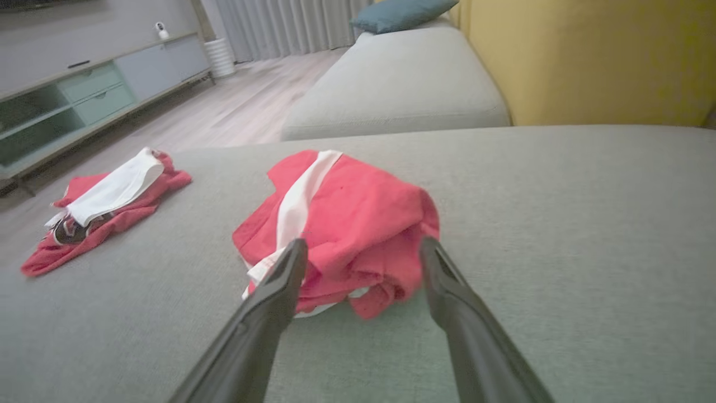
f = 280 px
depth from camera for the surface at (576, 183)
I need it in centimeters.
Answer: 29.0 centimetres
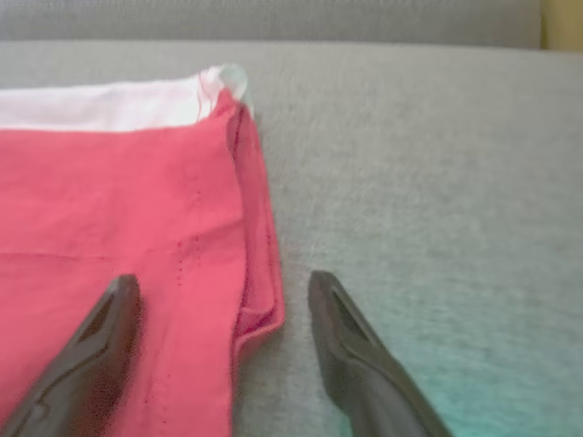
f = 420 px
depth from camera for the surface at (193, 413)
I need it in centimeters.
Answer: 7.7 centimetres
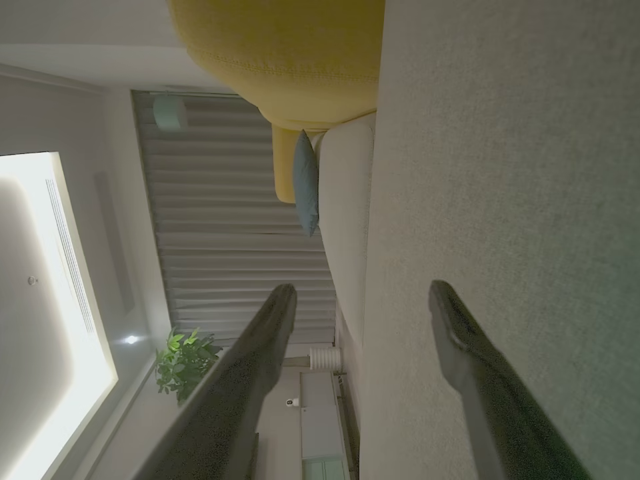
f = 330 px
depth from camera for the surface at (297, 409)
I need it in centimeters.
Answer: 330.9 centimetres
